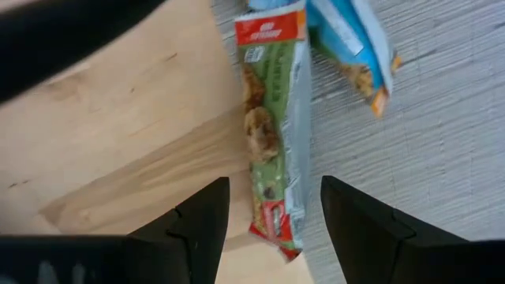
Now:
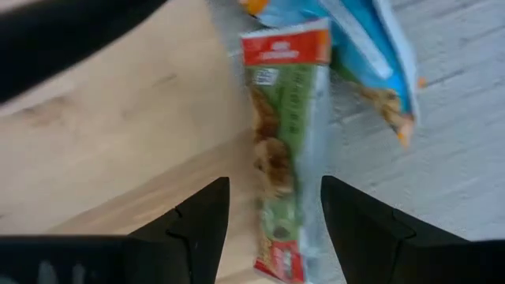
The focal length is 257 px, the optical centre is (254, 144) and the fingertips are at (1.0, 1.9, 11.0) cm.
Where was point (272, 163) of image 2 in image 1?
[259, 129]
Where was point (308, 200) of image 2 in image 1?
[292, 164]
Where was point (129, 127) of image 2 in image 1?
[136, 101]
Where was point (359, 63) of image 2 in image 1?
[335, 41]
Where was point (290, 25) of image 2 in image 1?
[275, 8]
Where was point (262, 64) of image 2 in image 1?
[251, 43]
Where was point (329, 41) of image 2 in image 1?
[306, 20]
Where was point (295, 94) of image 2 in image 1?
[278, 67]
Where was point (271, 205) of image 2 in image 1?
[260, 167]
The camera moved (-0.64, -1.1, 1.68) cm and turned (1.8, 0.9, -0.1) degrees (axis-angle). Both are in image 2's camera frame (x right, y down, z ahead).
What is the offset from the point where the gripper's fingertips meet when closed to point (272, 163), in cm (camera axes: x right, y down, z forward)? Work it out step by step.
In image 1: (259, 129)
Lens distortion: small
Without the rotation = (259, 129) rotated by (-1.8, -0.9, 0.1) degrees = (255, 137)
Disparity in y = 137 - 163 = -26 px
Pixels from centre = 137 - 144 = -7 px
Depth = (focal length * move down - pixels from centre * move ahead) / disparity = (257 * (-1.1) - (-7) * 1.68) / (-26) = (-282.7 - (-11.76)) / (-26) = -270.94 / (-26) = 10.4 cm
Right of the camera = (x - centre x) * depth / focal length = (272 - 254) * 10.4 / 257 = 0.7 cm
Down from the camera = (y - centre y) * depth / focal length = (163 - 144) * 10.4 / 257 = 0.8 cm
Offset = (right, down, depth) - fingertips = (0.7, 0.8, 10.4) - (1.0, 1.9, 11.0) = (-0.3, -1.1, -0.6) cm
Is that point where the fingertips would close? maybe
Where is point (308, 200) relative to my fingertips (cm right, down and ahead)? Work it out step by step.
In image 1: (292, 164)
Lens distortion: small
Without the rotation = (292, 164) rotated by (-1.8, -0.9, 0.1) degrees = (288, 172)
Disparity in y = 172 - 200 = -28 px
Pixels from centre = 172 - 144 = 28 px
Depth = (focal length * move down - pixels from centre * move ahead) / disparity = (257 * (-1.1) - 28 * 1.68) / (-28) = (-282.7 - 47.04) / (-28) = -329.74 / (-28) = 11.8 cm
Right of the camera = (x - centre x) * depth / focal length = (308 - 254) * 11.8 / 257 = 2.5 cm
Down from the camera = (y - centre y) * depth / focal length = (200 - 144) * 11.8 / 257 = 2.6 cm
Offset = (right, down, depth) - fingertips = (2.5, 2.6, 11.8) - (1.0, 1.9, 11.0) = (1.5, 0.7, 0.8) cm
Is that point where the fingertips would close? maybe
